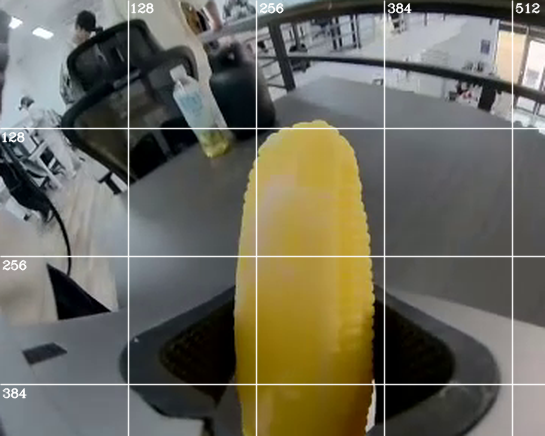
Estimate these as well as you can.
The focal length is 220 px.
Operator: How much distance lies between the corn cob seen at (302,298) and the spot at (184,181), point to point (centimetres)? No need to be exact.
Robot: 50 centimeters
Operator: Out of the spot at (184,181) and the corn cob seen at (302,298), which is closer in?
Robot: the corn cob seen at (302,298)
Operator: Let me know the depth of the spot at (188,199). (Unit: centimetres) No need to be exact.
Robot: 46 centimeters
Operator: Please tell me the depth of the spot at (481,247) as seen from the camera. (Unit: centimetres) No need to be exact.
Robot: 21 centimeters
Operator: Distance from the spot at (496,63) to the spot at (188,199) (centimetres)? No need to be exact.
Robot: 438 centimeters
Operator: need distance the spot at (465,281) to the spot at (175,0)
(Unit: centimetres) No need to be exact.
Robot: 123 centimeters
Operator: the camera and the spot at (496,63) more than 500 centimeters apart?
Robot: no
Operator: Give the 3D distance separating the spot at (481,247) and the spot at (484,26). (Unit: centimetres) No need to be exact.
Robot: 420 centimeters
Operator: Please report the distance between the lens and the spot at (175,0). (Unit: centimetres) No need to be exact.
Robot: 67 centimeters
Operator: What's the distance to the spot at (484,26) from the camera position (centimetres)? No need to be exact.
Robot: 170 centimeters
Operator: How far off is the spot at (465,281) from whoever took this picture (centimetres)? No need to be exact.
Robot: 20 centimeters
